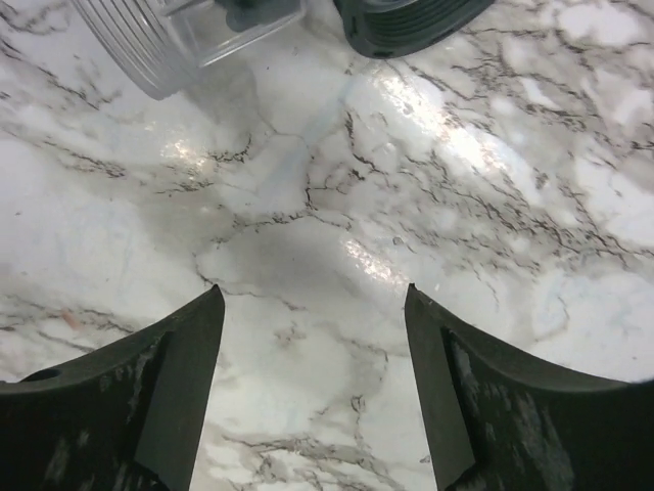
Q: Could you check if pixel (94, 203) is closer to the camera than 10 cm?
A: No.
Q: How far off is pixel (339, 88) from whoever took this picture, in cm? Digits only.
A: 15.8
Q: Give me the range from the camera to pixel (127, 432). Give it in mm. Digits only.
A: 79
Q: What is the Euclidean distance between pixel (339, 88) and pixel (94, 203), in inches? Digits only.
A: 4.5
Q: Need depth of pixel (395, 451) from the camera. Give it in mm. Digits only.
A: 249
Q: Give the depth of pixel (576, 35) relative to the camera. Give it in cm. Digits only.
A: 15.6
